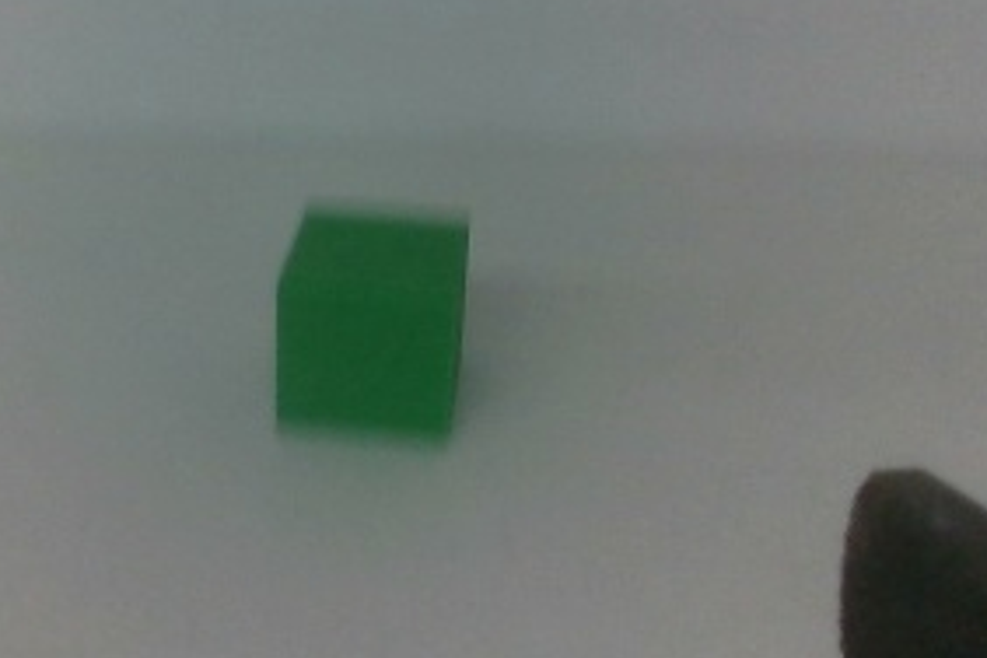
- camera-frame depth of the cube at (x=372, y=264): 45.1 centimetres
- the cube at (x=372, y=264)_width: 5.2 centimetres
